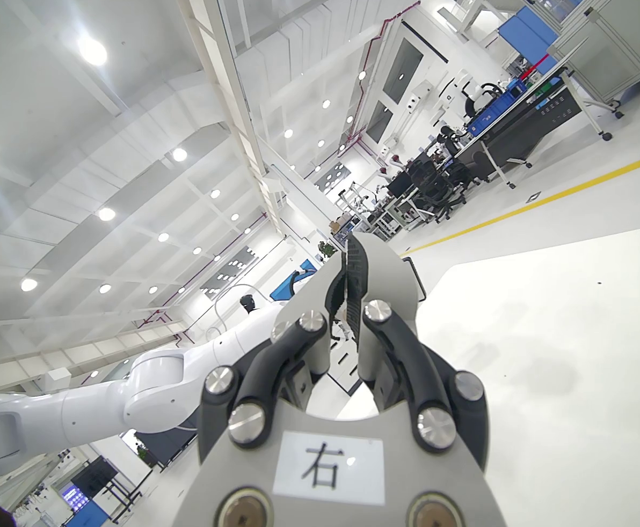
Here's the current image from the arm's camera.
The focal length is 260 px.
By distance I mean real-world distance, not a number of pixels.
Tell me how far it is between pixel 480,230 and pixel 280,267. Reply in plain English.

4.74 metres or so.

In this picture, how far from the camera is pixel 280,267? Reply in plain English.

Close to 6.54 metres.

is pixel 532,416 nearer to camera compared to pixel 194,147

yep

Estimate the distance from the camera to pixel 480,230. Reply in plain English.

Maybe 2.69 metres.

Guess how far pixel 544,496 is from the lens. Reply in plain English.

The depth is 0.20 metres.

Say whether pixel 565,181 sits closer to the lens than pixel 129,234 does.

yep

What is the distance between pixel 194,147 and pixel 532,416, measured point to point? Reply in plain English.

It's about 4.76 metres.

